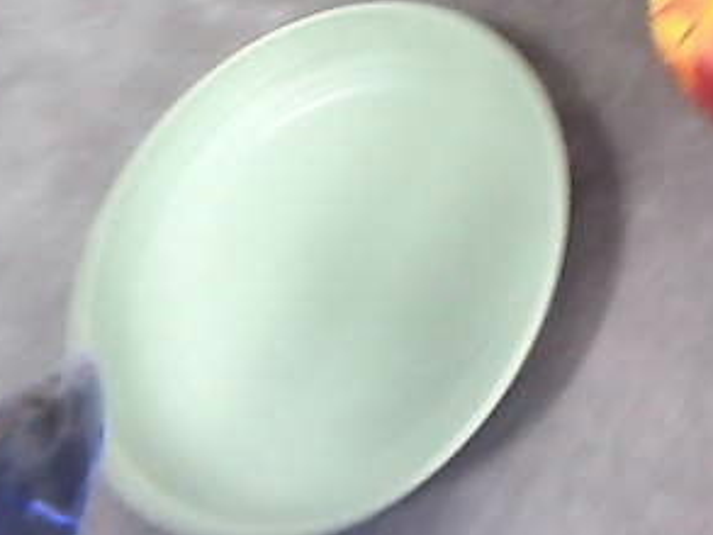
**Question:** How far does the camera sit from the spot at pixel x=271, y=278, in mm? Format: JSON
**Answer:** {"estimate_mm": 430}

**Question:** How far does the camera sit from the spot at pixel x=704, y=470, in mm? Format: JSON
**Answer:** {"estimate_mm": 323}

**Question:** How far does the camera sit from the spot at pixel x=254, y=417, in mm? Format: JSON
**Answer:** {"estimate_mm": 411}

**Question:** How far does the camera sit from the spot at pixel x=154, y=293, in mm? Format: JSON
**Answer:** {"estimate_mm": 458}

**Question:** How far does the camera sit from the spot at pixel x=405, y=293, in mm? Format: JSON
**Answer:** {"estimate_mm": 398}

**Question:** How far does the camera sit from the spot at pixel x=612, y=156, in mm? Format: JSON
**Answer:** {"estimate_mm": 375}

